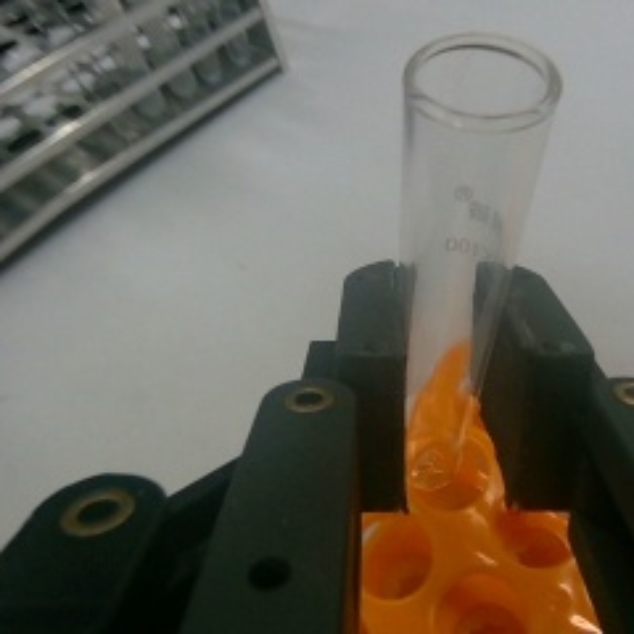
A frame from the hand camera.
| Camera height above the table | 17.6 cm |
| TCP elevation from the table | 8.3 cm |
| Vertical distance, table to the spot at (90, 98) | 4.4 cm |
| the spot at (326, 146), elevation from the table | 0.0 cm |
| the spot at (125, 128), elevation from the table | 2.3 cm |
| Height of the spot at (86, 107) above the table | 4.3 cm |
